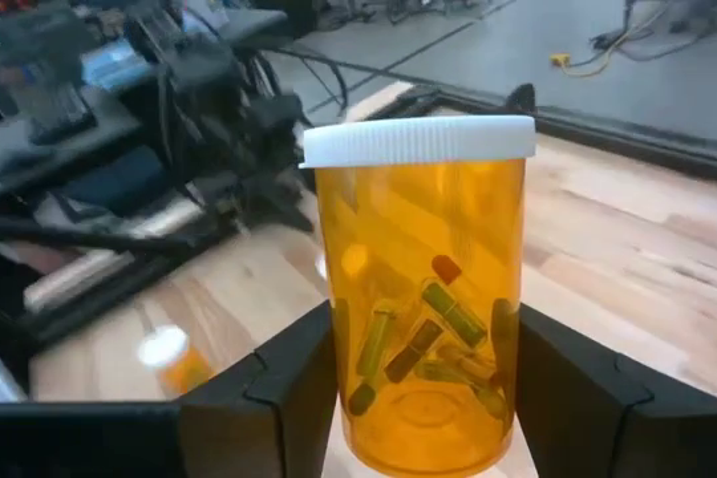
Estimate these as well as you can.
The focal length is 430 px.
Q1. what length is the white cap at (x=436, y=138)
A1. 0.043 m

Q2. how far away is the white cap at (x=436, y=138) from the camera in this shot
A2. 0.072 m

